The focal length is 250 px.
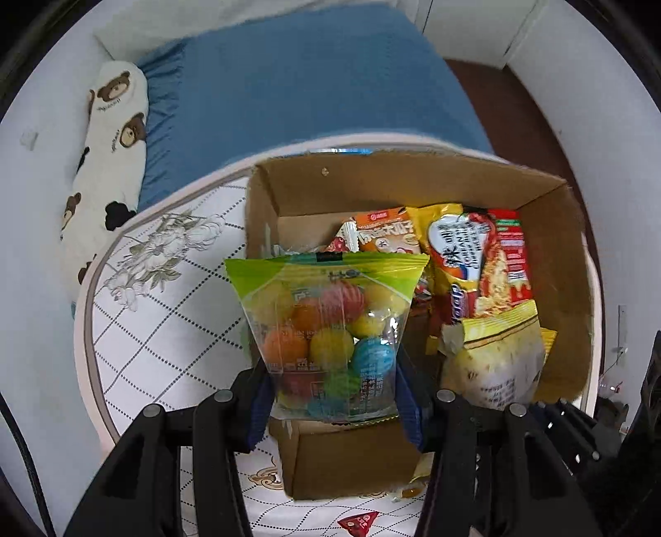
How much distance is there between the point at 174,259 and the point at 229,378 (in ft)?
0.46

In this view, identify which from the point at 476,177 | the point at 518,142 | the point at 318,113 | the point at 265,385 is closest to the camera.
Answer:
the point at 265,385

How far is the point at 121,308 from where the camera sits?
22.1 centimetres

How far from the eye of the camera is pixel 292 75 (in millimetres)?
614

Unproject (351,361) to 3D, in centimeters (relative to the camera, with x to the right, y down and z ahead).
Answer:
(0.7, 3.0, 8.9)

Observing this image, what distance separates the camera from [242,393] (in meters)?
0.08

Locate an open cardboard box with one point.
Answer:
[372,186]

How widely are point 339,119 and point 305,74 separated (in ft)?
0.78

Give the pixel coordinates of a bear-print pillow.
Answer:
(112, 165)

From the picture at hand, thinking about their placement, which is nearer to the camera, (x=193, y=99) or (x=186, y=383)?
(x=186, y=383)

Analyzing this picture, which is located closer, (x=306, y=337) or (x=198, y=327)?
(x=306, y=337)

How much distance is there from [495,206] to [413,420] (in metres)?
0.28

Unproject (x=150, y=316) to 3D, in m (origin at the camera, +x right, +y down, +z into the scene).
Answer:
(-0.196, 0.041, 0.222)

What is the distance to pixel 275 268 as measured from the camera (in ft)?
0.28

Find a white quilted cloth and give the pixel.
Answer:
[157, 331]

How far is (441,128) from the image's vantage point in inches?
23.55

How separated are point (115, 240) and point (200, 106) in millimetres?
600

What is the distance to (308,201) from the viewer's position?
0.719ft

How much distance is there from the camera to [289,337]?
88 millimetres

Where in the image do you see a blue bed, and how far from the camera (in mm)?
(310,83), 612 mm

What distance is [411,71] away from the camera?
1.999ft
